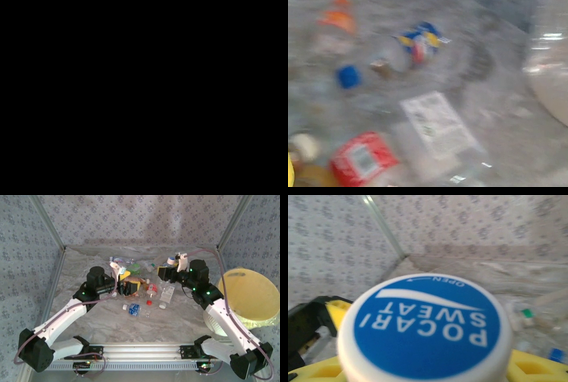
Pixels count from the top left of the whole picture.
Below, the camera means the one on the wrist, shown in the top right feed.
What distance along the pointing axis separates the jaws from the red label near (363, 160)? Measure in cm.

Around 16.6cm forward.

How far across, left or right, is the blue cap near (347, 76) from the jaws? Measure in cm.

It's 12.7cm to the left.

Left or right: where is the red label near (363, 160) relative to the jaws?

Hmm, left.

